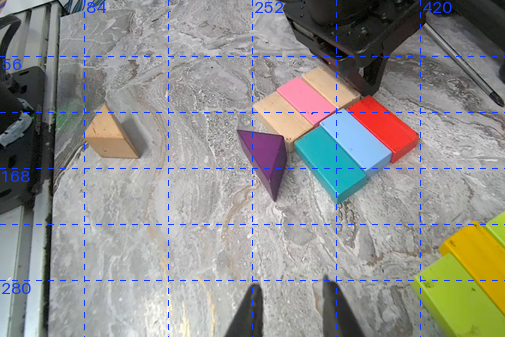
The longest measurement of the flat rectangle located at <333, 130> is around 6.2 centimeters.
